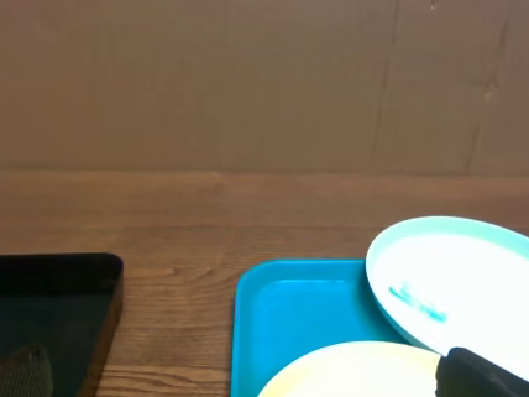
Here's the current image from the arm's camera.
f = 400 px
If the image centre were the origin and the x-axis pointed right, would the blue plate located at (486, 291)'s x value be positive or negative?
positive

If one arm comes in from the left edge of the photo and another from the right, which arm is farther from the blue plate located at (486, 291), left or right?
left

